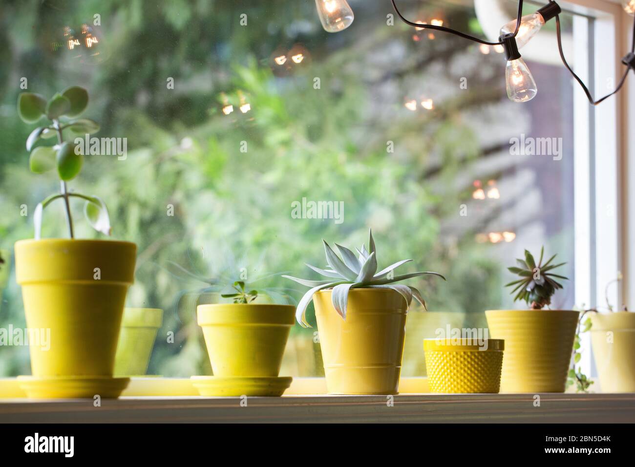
### The yellow ceramic pot near (75, 302) is how far from the camera? Roughly is fine.
119 centimetres.

### Is the spot at pixel (47, 339) or the spot at pixel (186, 120) the nearer one?
The spot at pixel (47, 339).

### The spot at pixel (512, 143) vs the succulent plant near (355, 278): is the first one farther from the camera?
Yes.

